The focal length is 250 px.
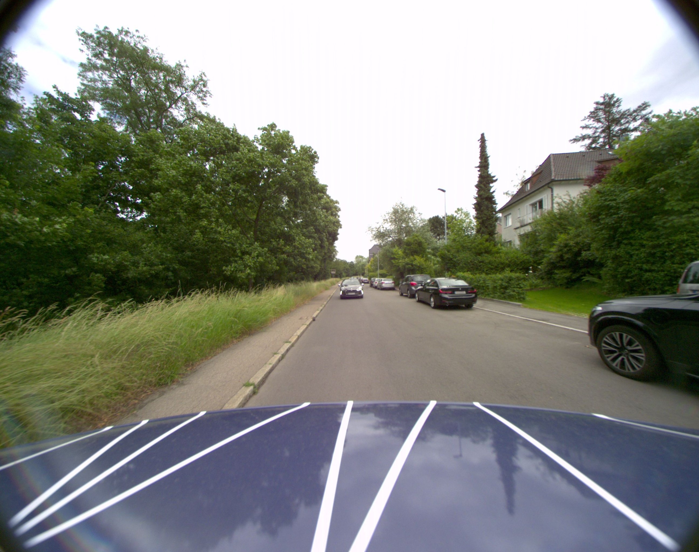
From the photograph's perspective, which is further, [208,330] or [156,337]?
[208,330]

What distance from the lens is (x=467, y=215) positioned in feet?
59.6

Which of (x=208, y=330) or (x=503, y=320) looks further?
(x=503, y=320)

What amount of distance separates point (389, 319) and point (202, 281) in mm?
17756

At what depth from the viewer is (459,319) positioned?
29.8 feet

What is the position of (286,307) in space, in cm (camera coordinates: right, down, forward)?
(-287, 126, 1094)

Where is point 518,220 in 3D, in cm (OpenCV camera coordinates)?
(1703, -592, 2494)

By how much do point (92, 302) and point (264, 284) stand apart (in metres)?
21.6

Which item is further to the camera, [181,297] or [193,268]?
[193,268]

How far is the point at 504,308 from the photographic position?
10.9m

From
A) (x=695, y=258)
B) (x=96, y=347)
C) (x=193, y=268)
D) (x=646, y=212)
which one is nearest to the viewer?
(x=96, y=347)

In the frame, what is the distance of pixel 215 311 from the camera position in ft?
18.5

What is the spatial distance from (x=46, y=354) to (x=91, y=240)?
9635 millimetres

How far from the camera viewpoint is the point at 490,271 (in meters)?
17.1

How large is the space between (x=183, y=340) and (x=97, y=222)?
1018 centimetres

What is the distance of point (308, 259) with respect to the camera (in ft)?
47.6

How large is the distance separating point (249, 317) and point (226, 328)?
1003 millimetres

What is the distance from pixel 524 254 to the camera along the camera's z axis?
1786cm

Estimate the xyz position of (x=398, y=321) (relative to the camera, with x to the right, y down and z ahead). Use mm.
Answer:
(1783, 1576, 9104)

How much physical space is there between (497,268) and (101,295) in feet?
72.8

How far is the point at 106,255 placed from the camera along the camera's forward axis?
10.6 meters

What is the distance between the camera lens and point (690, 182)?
7.12 meters

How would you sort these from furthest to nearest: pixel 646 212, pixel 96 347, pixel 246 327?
1. pixel 646 212
2. pixel 246 327
3. pixel 96 347
